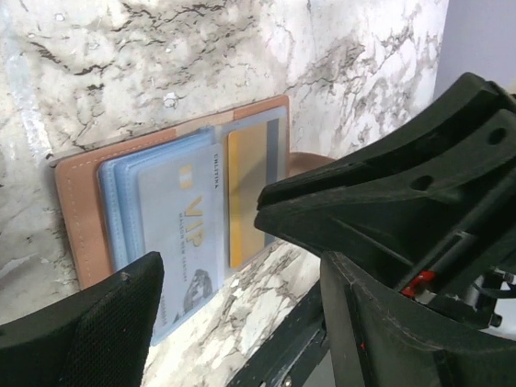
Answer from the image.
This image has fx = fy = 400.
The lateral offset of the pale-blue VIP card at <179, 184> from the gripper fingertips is three centimetres to the left.
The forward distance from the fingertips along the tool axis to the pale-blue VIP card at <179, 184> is four centimetres.
